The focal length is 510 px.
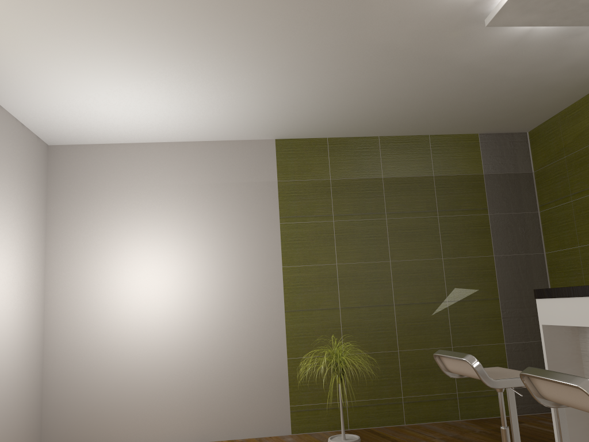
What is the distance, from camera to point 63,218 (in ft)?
15.4

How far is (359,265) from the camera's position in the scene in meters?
4.86

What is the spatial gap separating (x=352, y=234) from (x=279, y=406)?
5.61 feet

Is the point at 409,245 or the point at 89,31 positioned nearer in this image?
the point at 89,31

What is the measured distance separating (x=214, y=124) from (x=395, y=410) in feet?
10.0

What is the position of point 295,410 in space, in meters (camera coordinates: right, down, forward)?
(0.01, 1.70, 4.58)

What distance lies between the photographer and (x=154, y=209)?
188 inches

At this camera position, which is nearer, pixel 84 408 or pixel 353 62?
pixel 353 62

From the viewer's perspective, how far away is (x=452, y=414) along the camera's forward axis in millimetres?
4701

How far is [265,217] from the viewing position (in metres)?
4.86

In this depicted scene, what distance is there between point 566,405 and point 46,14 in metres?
3.03

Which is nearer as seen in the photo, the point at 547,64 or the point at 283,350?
the point at 547,64

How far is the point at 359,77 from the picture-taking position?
3757 mm

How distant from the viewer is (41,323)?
4.46m

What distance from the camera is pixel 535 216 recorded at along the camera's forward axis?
16.8 feet

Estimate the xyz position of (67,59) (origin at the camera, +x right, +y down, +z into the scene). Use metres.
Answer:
(-1.45, -1.03, 3.25)

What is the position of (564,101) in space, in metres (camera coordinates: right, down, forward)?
(2.36, -1.05, 4.46)

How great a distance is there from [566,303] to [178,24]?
2.59 m

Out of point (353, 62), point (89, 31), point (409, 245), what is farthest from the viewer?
point (409, 245)

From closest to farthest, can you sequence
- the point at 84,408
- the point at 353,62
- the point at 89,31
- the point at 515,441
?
1. the point at 515,441
2. the point at 89,31
3. the point at 353,62
4. the point at 84,408

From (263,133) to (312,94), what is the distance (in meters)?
0.95

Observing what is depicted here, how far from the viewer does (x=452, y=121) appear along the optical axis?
4.82 metres

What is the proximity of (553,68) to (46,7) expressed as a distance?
11.2 feet
